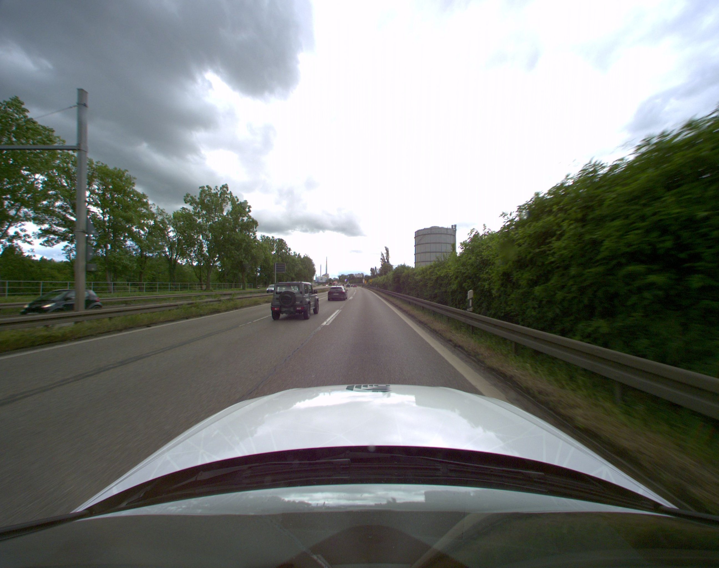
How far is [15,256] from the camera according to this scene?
78.2 ft

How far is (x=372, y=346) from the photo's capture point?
22.3ft

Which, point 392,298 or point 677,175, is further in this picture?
point 392,298

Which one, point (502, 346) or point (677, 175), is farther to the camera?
point (502, 346)

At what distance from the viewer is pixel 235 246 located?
130ft

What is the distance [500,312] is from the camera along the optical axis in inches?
267

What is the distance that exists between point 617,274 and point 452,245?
88.3 feet

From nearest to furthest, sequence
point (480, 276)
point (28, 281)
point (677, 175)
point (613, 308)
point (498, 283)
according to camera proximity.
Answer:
point (677, 175) < point (613, 308) < point (498, 283) < point (480, 276) < point (28, 281)

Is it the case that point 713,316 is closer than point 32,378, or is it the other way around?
point 713,316

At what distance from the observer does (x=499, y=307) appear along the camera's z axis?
667 centimetres

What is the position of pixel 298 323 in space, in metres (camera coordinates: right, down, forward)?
(-2.65, 1.62, 10.80)

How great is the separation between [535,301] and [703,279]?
2.38 metres

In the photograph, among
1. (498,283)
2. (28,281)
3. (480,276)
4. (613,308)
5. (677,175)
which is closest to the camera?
(677,175)

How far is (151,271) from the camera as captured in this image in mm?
38844

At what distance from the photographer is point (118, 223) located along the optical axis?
30312mm

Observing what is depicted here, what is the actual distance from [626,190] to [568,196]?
0.66 metres

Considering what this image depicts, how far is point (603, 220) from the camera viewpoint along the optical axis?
3607mm

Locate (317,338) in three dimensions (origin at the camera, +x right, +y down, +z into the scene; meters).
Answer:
(-1.34, 1.58, 7.67)

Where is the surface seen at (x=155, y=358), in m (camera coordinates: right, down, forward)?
(-4.50, 1.62, 5.78)

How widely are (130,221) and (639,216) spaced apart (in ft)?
133

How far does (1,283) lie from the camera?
2754cm

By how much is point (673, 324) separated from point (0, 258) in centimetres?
3991

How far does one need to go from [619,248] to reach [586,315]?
1.50 meters
